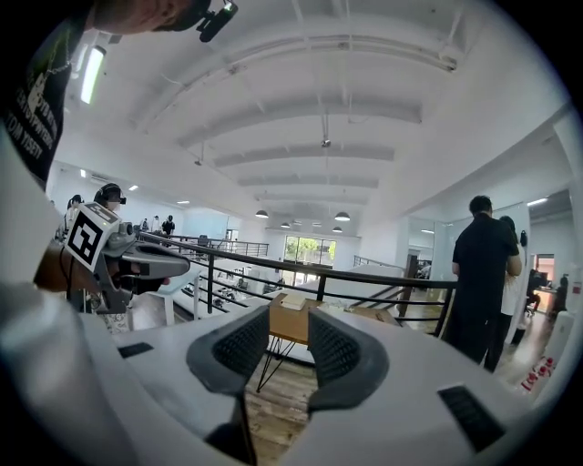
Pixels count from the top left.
nearer the camera, pixel (x=280, y=143) or the table at (x=287, y=327) - the table at (x=287, y=327)
line length the table at (x=287, y=327) to pixel (x=320, y=137) - 374 centimetres
camera depth of pixel (x=230, y=231) - 576 centimetres
distance from camera to pixel (x=320, y=137) - 288 centimetres
pixel (x=185, y=135) distance from viewpoint - 257 centimetres
